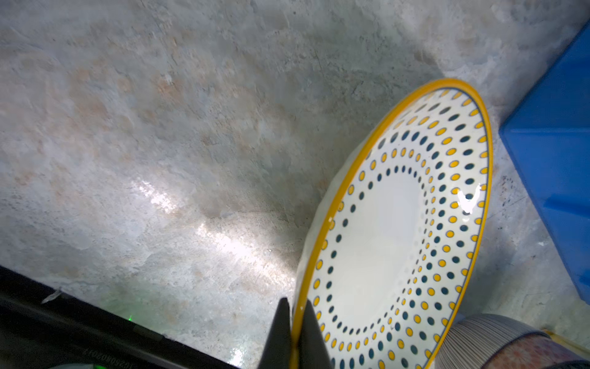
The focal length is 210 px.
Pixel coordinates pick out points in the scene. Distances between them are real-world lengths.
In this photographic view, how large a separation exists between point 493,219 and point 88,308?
0.361 m

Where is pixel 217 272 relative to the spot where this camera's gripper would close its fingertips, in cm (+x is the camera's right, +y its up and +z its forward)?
(-5.4, -0.7, 6.0)

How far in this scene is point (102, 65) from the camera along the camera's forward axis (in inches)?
4.41

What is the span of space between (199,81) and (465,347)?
11.45 inches

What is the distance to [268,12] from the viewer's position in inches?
4.93

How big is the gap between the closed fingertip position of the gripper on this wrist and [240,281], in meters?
0.078

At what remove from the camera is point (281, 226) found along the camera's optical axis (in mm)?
157

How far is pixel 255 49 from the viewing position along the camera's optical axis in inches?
5.04

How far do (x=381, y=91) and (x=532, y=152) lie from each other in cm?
14.9

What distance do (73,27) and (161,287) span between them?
150mm

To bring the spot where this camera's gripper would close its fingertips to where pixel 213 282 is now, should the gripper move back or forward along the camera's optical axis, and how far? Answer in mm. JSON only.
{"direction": "forward", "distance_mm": 61}

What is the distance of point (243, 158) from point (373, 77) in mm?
108

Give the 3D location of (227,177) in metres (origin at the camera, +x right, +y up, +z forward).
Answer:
(-0.043, 0.008, 0.141)

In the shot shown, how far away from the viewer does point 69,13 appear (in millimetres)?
104

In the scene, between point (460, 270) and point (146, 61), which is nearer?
point (146, 61)

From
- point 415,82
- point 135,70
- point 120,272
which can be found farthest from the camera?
point 415,82

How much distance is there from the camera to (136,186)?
0.129m

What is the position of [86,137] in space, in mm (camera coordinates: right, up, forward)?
(-116, 27, 117)

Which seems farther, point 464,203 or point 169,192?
point 464,203

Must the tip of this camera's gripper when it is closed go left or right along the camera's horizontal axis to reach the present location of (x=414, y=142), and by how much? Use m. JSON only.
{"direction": "right", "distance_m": 0.087}

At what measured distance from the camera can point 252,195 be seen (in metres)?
0.147

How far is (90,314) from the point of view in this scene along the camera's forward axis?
14.2 cm

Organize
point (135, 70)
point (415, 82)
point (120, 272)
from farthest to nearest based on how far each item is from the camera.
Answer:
point (415, 82), point (120, 272), point (135, 70)

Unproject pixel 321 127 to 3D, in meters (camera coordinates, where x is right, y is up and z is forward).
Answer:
(0.022, 0.041, 0.149)

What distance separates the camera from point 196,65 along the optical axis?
123 millimetres

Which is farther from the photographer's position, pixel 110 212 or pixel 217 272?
pixel 217 272

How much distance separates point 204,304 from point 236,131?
0.123 m
